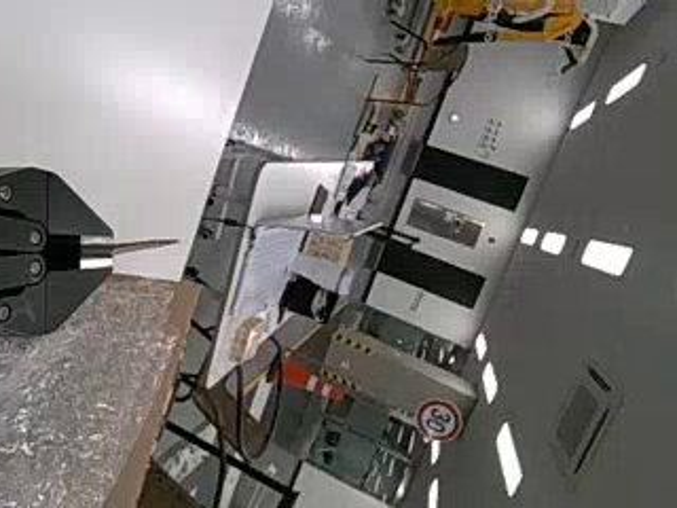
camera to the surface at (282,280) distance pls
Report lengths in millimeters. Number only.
1407
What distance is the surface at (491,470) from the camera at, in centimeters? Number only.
575.3
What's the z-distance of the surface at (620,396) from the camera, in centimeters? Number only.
355.2
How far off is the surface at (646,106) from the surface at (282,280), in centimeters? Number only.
604.3
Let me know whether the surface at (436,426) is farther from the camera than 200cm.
yes
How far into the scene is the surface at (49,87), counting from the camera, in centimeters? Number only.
31.9
